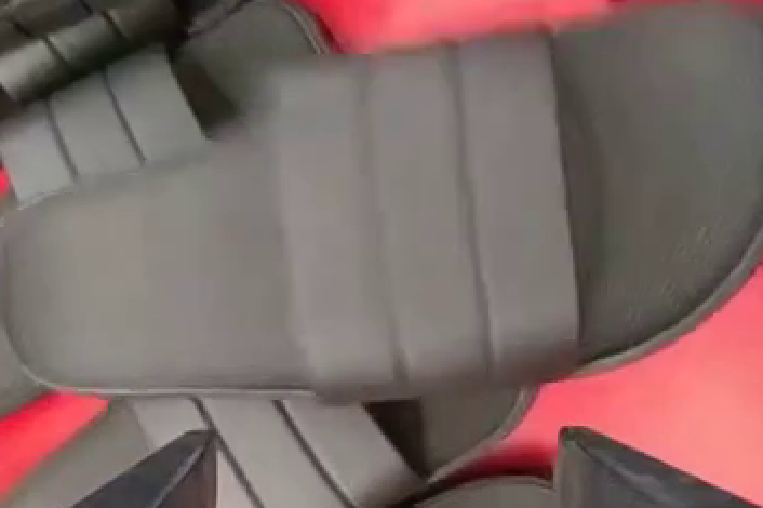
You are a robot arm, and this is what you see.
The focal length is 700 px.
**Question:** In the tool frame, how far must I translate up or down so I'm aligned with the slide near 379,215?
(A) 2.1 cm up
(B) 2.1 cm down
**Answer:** A

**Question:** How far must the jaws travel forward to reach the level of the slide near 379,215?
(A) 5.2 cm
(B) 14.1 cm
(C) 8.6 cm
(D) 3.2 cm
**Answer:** C

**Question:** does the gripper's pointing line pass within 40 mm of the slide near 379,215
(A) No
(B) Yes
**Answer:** B

